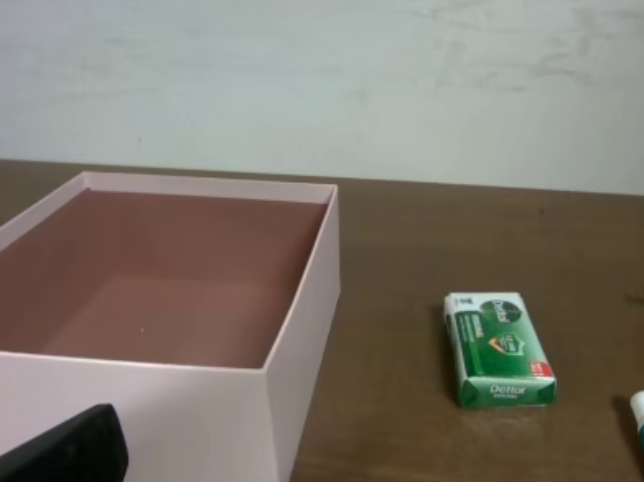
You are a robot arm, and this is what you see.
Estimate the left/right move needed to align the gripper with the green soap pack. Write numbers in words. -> Seven centimetres right.
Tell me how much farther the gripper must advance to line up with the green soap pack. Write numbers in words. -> Eighteen centimetres.
